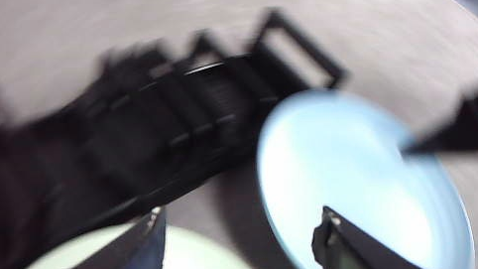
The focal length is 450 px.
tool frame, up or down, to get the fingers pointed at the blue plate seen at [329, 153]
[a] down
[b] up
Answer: [a] down
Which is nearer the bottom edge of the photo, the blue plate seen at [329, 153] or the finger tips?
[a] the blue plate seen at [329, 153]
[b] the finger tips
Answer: [b] the finger tips
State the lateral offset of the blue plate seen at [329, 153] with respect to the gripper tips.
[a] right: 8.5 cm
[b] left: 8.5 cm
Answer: [a] right: 8.5 cm
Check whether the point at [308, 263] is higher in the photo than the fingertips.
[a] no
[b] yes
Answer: [a] no
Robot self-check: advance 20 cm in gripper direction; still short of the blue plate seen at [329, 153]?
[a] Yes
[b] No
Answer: [a] Yes
